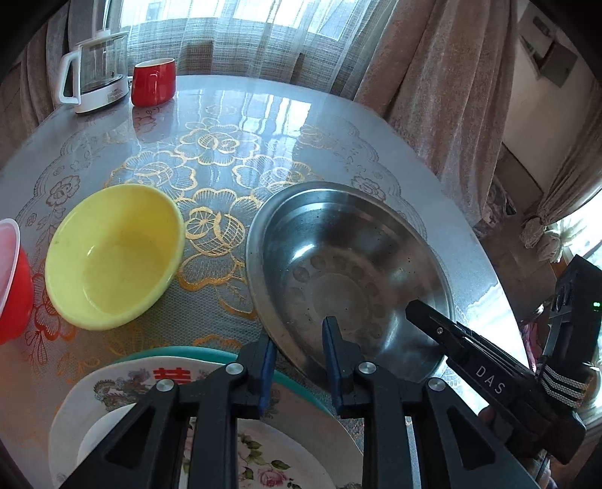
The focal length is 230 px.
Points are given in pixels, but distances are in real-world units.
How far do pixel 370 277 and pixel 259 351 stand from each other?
0.14 metres

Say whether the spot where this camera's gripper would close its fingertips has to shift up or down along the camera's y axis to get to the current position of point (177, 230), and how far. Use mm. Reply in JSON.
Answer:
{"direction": "up", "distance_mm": 56}

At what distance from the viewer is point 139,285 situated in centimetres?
14.7

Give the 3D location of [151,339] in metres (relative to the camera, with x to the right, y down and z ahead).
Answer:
(-0.104, 0.054, 0.133)

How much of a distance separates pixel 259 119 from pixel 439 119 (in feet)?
2.36

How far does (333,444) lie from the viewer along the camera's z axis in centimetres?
9.9

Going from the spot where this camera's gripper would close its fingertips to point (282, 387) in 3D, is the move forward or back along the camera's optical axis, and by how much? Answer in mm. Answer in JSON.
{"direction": "back", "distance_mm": 21}

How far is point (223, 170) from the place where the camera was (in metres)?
0.24

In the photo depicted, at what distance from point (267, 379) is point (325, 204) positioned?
0.475 feet

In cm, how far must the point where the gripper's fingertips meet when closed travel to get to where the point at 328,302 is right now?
5.8

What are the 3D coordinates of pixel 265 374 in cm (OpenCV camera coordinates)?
(-1.3, 4.3, 8.0)

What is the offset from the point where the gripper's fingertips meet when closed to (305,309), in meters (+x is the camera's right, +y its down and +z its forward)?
(0.005, 0.001, 0.042)

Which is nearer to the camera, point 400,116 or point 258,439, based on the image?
point 258,439

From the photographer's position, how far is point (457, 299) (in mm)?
253

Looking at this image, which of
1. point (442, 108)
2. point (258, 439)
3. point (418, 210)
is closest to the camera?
point (258, 439)

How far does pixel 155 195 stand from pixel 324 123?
14.91 inches

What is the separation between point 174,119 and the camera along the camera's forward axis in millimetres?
278

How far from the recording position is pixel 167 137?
0.25 metres

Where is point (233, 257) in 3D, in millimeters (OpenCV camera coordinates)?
(-55, -4, 189)

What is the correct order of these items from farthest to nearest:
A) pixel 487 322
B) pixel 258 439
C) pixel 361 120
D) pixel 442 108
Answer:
pixel 442 108 > pixel 361 120 > pixel 487 322 > pixel 258 439

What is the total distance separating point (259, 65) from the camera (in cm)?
60.7

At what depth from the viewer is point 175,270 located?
0.416ft

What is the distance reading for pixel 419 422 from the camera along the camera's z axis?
0.06 metres

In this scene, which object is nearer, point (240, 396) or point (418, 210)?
point (240, 396)

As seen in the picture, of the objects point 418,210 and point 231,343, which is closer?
point 231,343

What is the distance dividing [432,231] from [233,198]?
11.34 inches

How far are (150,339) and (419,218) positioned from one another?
366mm
